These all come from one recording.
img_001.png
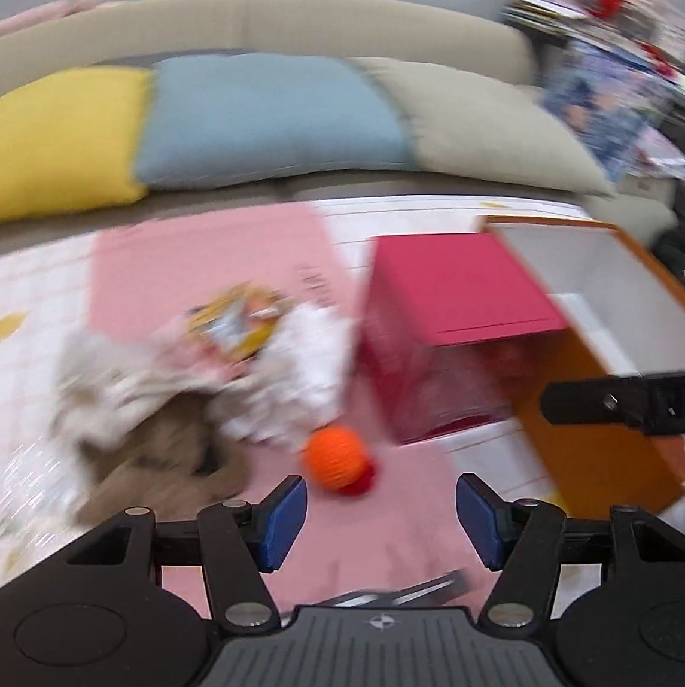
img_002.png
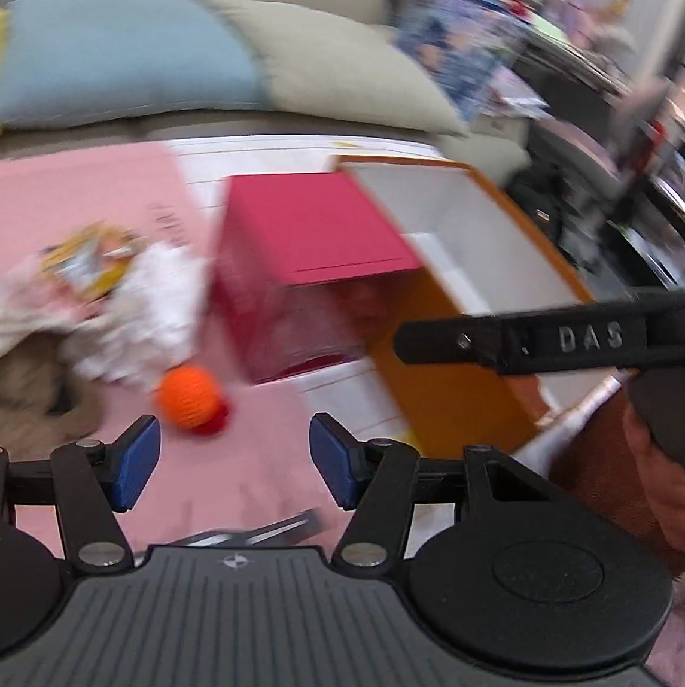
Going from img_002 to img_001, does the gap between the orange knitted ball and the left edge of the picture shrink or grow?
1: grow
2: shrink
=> 1: grow
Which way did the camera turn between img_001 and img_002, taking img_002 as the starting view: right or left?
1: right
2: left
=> 2: left
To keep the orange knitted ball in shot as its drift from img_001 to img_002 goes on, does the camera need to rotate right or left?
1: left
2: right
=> 1: left
